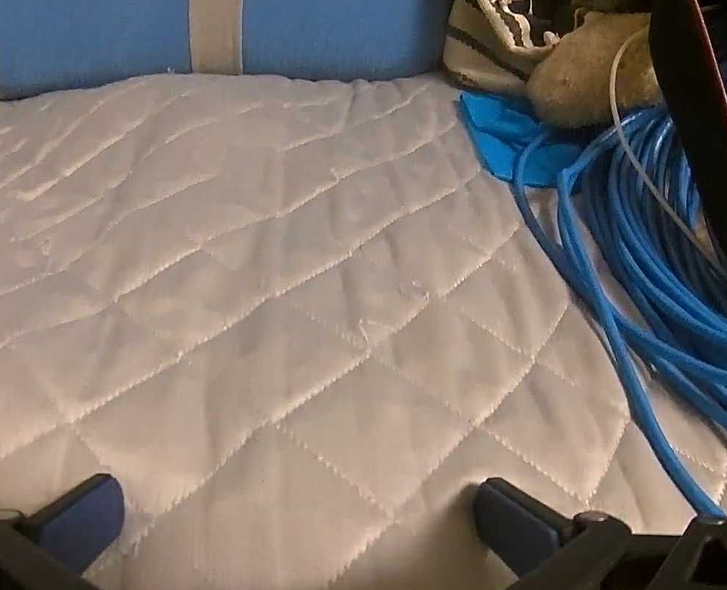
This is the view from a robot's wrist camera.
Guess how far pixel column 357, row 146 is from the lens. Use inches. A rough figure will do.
~13 inches
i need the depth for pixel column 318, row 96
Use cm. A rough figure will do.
~38 centimetres
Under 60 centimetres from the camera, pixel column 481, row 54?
Yes
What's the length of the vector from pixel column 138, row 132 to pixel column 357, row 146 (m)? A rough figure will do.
~0.13 metres
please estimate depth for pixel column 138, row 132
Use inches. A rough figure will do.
~12 inches
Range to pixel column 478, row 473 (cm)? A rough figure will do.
~16 centimetres
